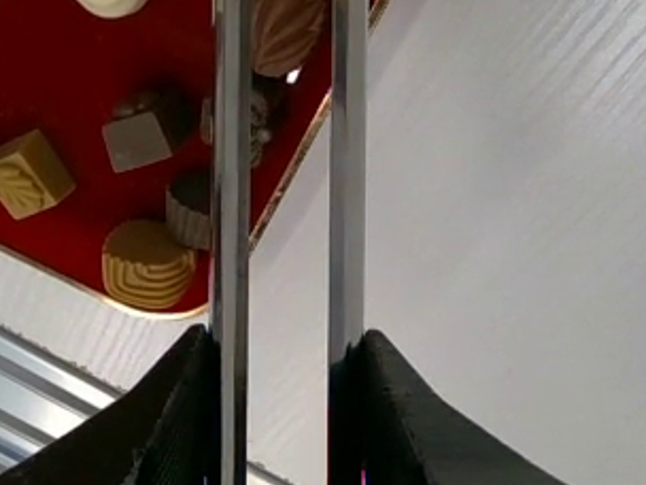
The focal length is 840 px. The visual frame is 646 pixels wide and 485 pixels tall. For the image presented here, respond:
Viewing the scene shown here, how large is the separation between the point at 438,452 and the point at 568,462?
0.790 ft

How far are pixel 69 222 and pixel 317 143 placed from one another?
0.09m

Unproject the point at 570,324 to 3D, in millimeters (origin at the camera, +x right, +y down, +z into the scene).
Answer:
(81, 27, 275)

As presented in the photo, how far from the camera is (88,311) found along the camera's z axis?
30.7 cm

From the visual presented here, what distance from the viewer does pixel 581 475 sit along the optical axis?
311 millimetres

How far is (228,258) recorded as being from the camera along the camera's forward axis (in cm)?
14.8

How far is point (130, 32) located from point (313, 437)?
16.8 centimetres

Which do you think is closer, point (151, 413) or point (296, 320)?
point (151, 413)

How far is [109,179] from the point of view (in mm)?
267

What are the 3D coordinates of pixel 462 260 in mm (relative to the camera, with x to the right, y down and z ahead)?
(44, 6, 268)

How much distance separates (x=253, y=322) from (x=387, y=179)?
0.08 metres

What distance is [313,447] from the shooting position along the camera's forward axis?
0.33 m

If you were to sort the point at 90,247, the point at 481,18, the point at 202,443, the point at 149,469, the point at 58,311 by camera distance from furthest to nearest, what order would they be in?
the point at 58,311 → the point at 90,247 → the point at 481,18 → the point at 202,443 → the point at 149,469

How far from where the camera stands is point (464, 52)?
231mm

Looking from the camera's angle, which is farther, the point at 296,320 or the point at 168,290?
the point at 296,320

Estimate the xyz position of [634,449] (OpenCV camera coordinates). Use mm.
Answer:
(111, 74, 300)

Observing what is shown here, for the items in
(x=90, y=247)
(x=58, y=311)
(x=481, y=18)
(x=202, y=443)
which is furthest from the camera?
(x=58, y=311)

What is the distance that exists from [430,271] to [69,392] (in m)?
0.16

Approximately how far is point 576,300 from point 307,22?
4.98 inches

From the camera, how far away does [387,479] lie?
0.08 metres

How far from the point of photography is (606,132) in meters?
0.24

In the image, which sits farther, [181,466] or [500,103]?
[500,103]

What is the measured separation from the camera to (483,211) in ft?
0.84
